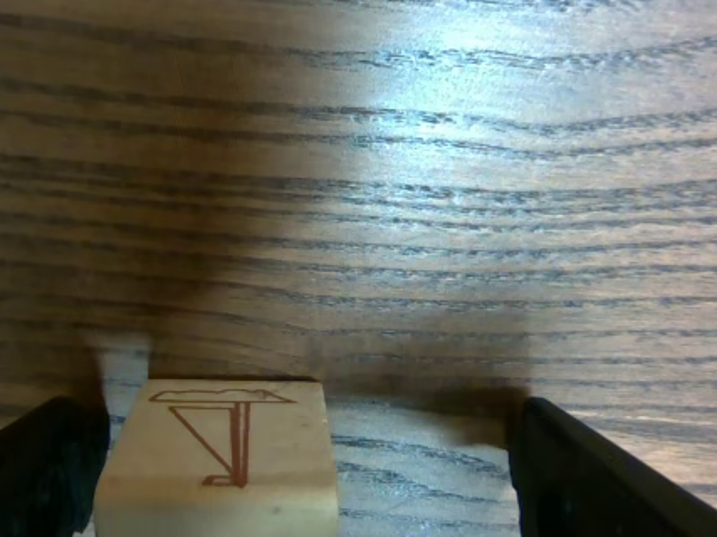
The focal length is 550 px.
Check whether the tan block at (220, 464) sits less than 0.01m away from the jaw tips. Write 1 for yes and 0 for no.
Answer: 0
